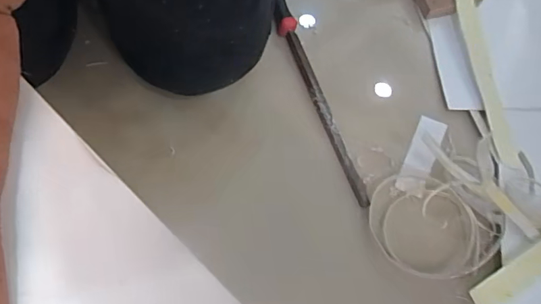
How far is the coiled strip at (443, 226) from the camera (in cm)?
41.0
